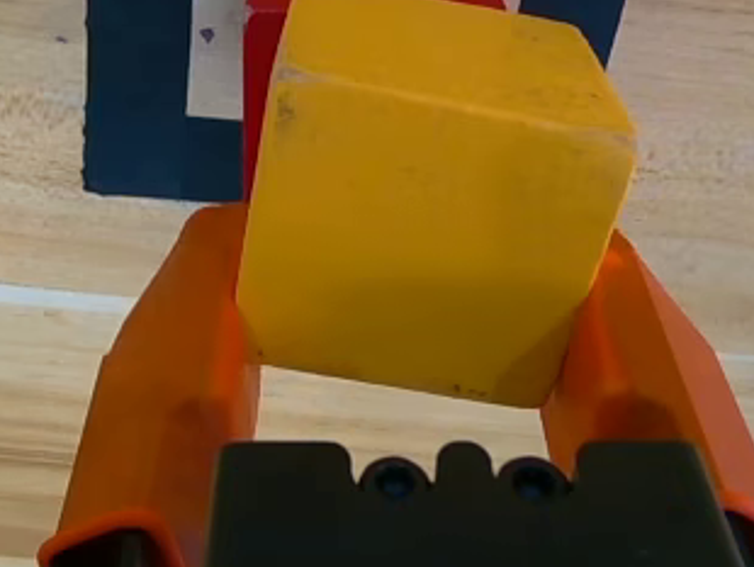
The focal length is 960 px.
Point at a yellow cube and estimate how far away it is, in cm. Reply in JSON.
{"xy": [448, 154], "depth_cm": 10.8}
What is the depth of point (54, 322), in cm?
21.8
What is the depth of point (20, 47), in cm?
18.5
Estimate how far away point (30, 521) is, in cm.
25.0
